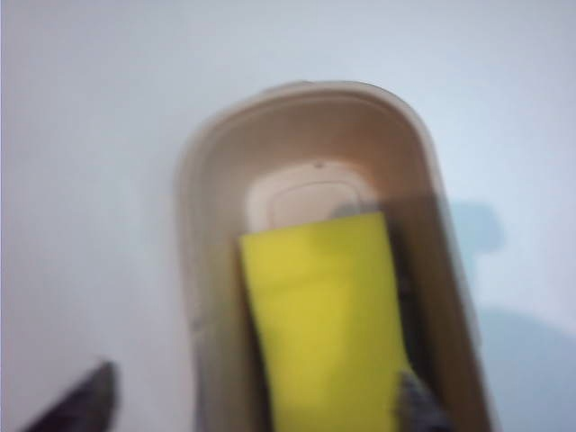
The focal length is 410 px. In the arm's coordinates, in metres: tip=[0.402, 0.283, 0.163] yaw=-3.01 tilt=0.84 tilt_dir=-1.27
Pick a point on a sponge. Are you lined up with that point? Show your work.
Sponge: pixel (320, 283)
Where the gripper would land, going straight down: (308, 353)
Offset right in the image ≈ 0.005 m
Offset up in the image ≈ 0.031 m
Image right, in the arm's axes = (cos(yaw), sin(yaw)) = (cos(-3.01), sin(-3.01)) = (-0.991, -0.131)
Image up, in the arm's axes = (-sin(yaw), cos(yaw)) = (0.131, -0.991)
Move = offset right × image right + offset up × image up = 0.005 × (-0.991, -0.131) + 0.031 × (0.131, -0.991) = (-0.001, -0.031) m
Goal = tip + move = (0.402, 0.283) + (-0.001, -0.031) = (0.401, 0.252) m
Length of the move = √((-0.001)² + (-0.031)²) = 0.031 m
Lined up (within 0.02 m)? 0.031 ≥ 0.02, so no
